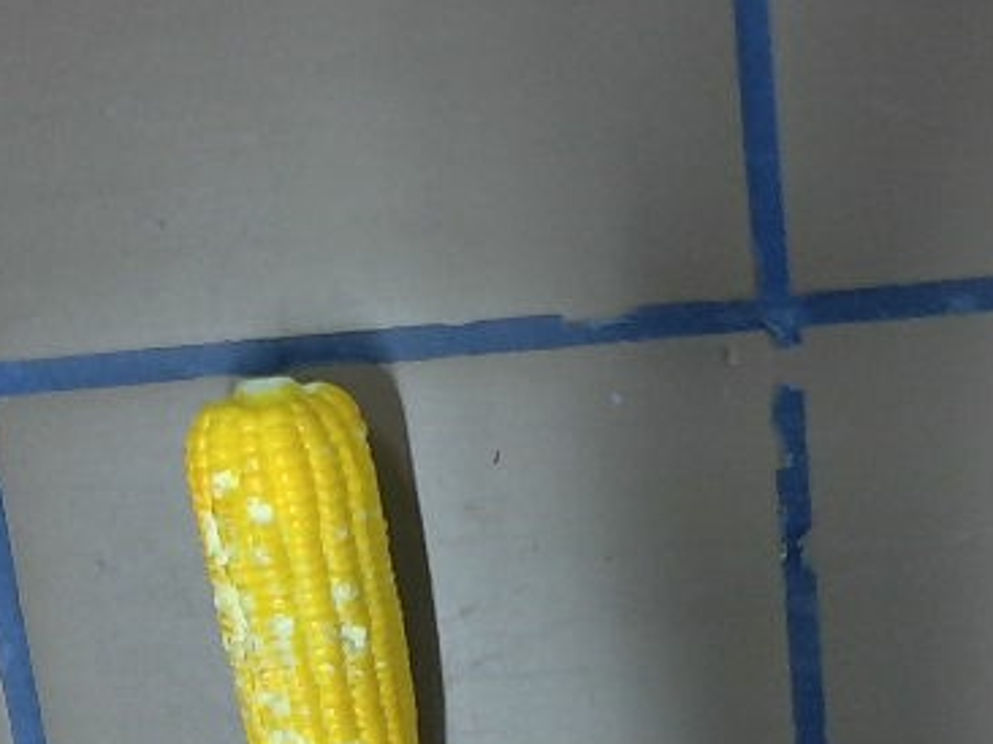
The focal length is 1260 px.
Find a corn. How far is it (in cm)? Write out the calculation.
Position in the image: (278, 454)
Edge pixels: (239, 702), (409, 667)
Span in the image = √((409 − 239)² + (702 − 667)²) = 174 px
Actual span ≈ 4.6 cm
Depth = focal length × actual span ÷ span in the image = 1260 × 4.6 ÷ 174 = 33.3 cm
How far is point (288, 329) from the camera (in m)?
0.363
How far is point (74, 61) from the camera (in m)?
0.348
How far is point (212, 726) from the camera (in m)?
0.388
